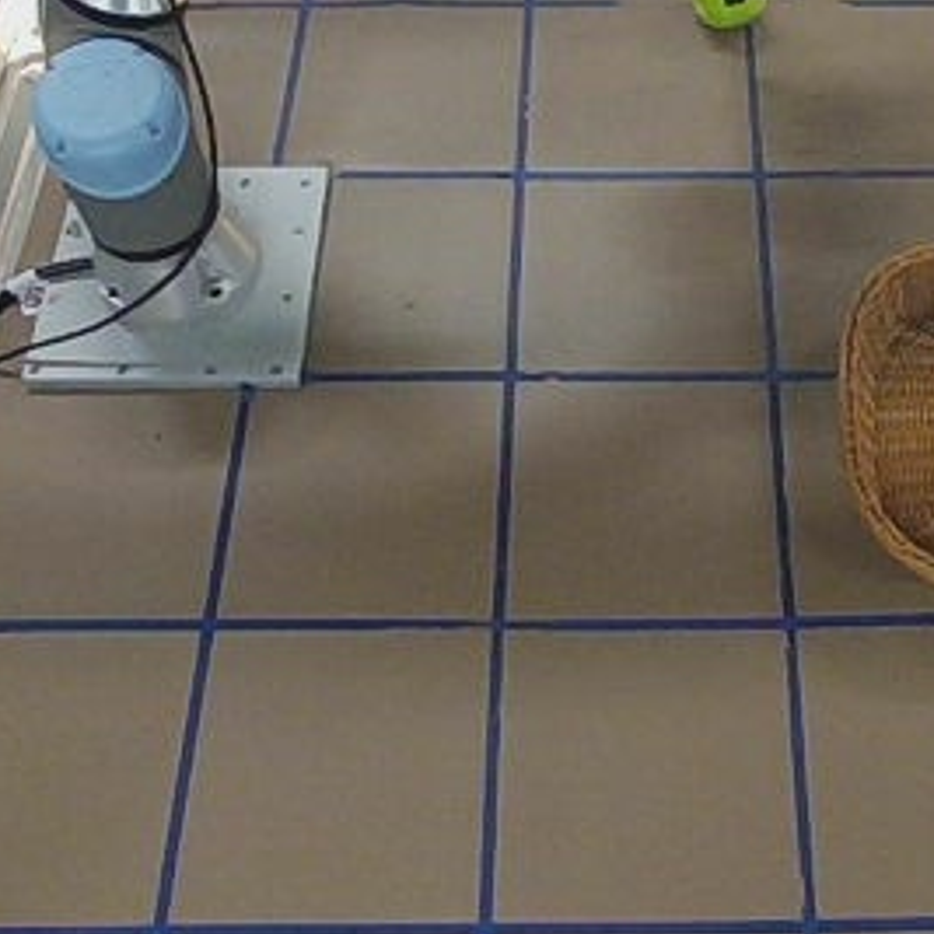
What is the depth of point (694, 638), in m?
1.058
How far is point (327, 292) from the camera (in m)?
1.232
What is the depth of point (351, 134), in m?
1.325
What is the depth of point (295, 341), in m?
1.191
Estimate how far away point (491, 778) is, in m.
1.001
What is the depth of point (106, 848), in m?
0.976
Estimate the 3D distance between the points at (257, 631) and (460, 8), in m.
0.733
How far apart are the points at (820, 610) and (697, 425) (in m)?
0.203
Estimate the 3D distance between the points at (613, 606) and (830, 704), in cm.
19.3
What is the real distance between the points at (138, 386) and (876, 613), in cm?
68.9
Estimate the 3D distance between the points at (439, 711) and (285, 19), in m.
0.808
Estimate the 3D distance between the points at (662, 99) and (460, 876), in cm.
79.9
